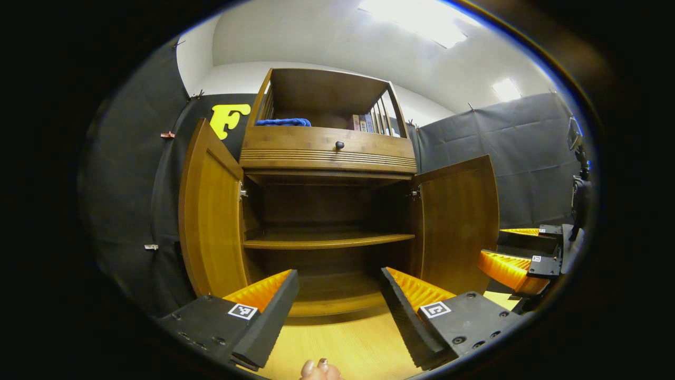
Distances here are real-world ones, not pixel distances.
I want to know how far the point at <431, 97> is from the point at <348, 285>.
114.5 inches
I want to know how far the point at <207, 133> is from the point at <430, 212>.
23.1 inches
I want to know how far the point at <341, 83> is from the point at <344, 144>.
19.4 inches
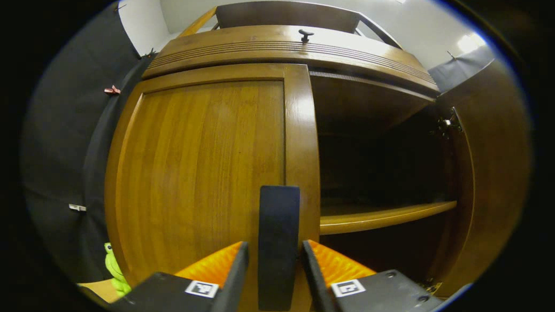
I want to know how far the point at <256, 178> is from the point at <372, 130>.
15.8 inches
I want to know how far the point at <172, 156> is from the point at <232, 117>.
3.4 inches
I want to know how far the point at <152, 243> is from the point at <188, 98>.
8.3 inches
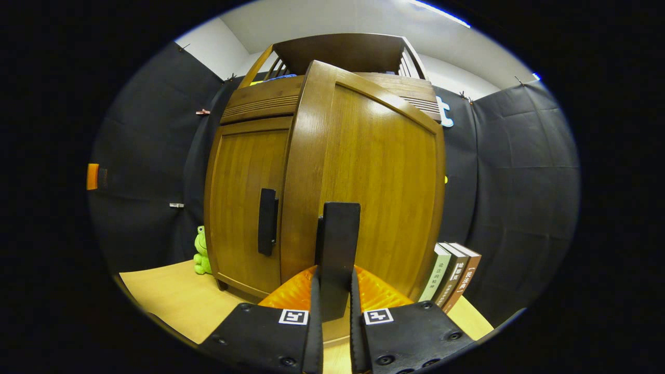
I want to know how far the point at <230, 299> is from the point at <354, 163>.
22.3 inches
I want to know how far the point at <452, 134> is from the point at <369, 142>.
37.7 inches
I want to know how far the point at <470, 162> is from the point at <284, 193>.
43.7 inches
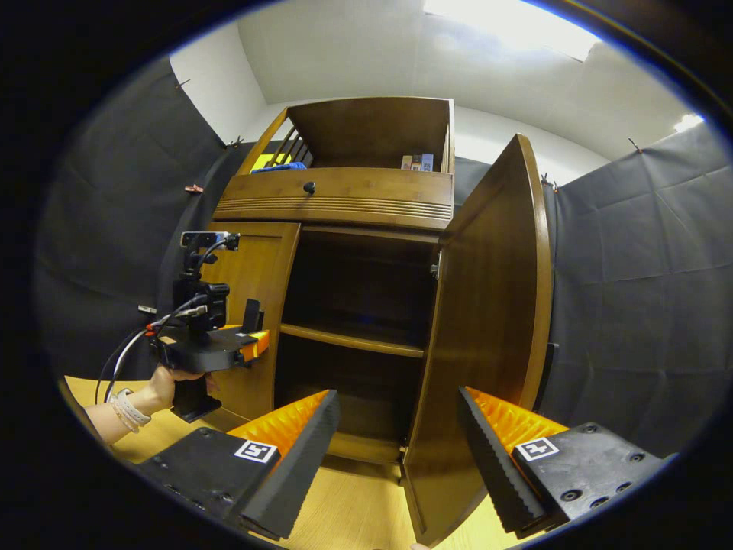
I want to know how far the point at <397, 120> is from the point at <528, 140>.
29.2 inches
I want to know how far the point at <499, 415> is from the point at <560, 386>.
39.1 inches
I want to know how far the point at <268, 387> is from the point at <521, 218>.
19.6 inches
